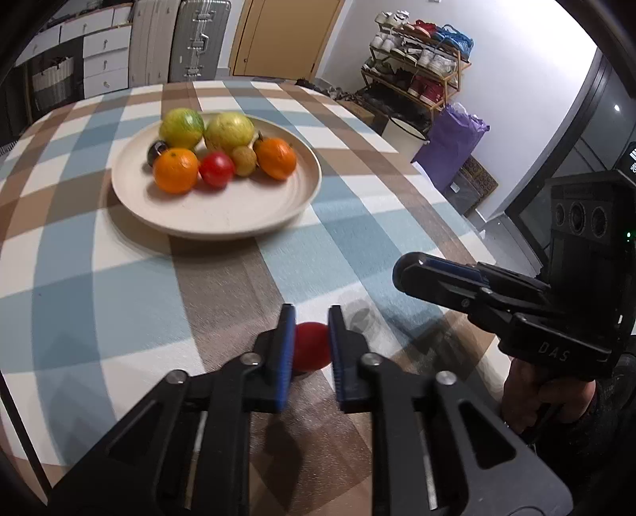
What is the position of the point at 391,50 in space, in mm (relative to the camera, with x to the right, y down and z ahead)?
(538, -1325, 1164)

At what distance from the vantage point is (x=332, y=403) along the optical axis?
0.13 meters

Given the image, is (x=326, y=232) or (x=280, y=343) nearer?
(x=280, y=343)

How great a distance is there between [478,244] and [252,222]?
0.33 meters

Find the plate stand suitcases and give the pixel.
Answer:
(200,39)

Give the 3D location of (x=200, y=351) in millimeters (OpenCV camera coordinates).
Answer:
(-66, 62, 127)

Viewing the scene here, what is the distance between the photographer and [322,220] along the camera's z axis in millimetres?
229

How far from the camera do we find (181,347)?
0.12 meters

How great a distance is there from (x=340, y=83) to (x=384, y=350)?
8.875 ft

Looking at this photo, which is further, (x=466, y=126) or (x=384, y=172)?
(x=466, y=126)

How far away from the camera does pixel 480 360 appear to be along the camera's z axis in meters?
0.18

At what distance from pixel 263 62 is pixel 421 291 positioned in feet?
8.92

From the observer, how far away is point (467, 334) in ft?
0.65

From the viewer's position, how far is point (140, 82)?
1127 mm

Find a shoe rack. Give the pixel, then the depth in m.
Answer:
(417, 67), 1.130 m

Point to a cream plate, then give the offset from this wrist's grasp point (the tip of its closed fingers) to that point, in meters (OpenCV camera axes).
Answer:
(222, 214), offset (-0.073, -0.063, 0.062)

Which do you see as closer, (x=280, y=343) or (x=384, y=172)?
(x=280, y=343)

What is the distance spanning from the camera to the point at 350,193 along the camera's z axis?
0.893 ft

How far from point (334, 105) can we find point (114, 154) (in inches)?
18.28

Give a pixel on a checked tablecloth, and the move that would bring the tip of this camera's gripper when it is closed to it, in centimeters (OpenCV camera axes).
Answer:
[119,278], offset (-13.5, -1.4, 0.2)

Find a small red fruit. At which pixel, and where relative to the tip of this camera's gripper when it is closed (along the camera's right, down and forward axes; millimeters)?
[312, 346], offset (1, 19, -4)

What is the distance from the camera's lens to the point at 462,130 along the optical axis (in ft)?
3.44
